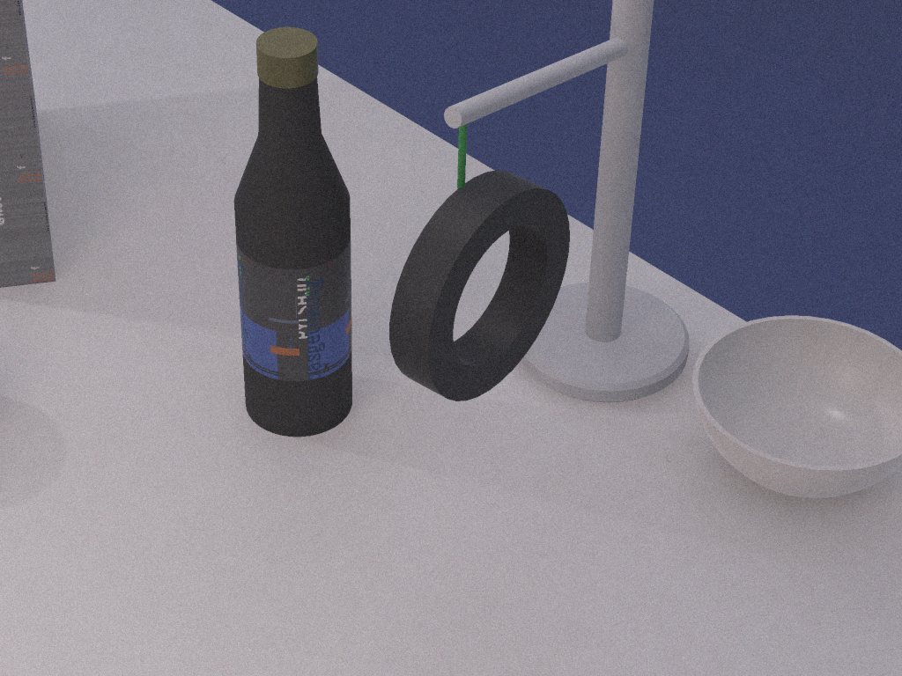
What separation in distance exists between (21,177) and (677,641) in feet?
1.524

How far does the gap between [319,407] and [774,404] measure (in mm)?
255

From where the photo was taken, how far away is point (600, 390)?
109.3 centimetres

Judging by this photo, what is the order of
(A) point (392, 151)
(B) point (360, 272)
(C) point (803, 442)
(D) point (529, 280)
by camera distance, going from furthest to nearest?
1. (A) point (392, 151)
2. (B) point (360, 272)
3. (C) point (803, 442)
4. (D) point (529, 280)

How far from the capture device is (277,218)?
3.232 ft

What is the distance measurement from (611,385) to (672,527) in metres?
0.104

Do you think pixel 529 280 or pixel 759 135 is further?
pixel 759 135

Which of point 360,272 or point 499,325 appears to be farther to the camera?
point 360,272

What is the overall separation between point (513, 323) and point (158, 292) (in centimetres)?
27.3

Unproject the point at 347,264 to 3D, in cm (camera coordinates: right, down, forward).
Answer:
(-5.4, -3.9, 102.5)

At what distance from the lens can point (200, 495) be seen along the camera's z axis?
1035 millimetres

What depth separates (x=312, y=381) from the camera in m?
1.051

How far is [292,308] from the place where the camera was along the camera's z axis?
3.337ft

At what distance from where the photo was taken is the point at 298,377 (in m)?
1.046

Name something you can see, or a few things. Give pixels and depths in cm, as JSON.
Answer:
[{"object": "bottle", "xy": [293, 252], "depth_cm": 99.5}]

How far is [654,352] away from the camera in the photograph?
1.116 meters

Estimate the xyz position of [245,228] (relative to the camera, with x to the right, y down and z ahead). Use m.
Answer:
(-0.105, -0.056, 0.998)

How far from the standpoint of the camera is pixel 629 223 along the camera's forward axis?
1.075 metres
